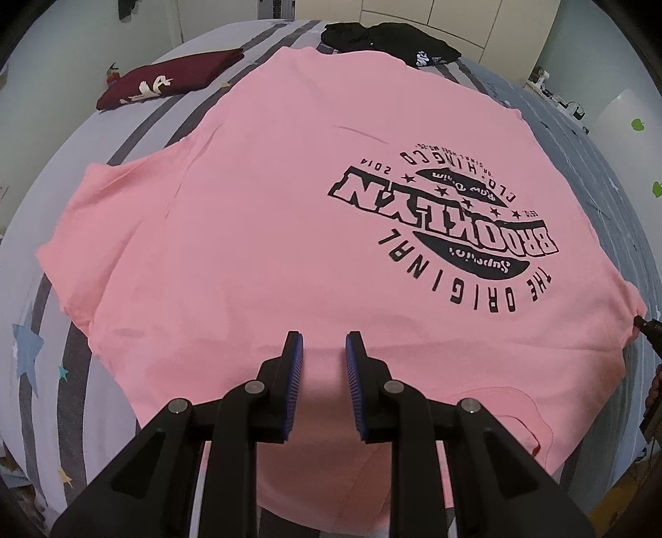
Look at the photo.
> Can you tell how far the surface at (240, 325) is from the camera? A rough figure will do.
The camera is separated from the surface at (240, 325) by 15 centimeters.
> Find the difference in distance from the camera, the surface at (428, 89) versus the surface at (139, 355). A rough figure will do.
The depth of the surface at (428, 89) minus the depth of the surface at (139, 355) comes out to 22 centimeters.
> For the log: distance between the surface at (341, 457) and the surface at (510, 209)? A rough figure will do.
The distance of the surface at (341, 457) from the surface at (510, 209) is about 29 centimeters.
> How much distance separates the camera from the surface at (476, 144)? A rough figure will do.
The surface at (476, 144) appears at a camera distance of 28 centimeters.
> Is the camera more than 60 centimeters away from the surface at (510, 209)? Yes or no?
No
> What is the distance between the camera and the surface at (341, 457)? A rough figure will do.
The depth of the surface at (341, 457) is 12 centimeters.
> I'd like the distance from the camera to the surface at (516, 368). A rough figure will do.
The surface at (516, 368) appears at a camera distance of 16 centimeters.
> What distance separates the surface at (428, 89) from the surface at (516, 368)? A rough figure will do.
From the surface at (428, 89) to the surface at (516, 368) it is 46 centimeters.
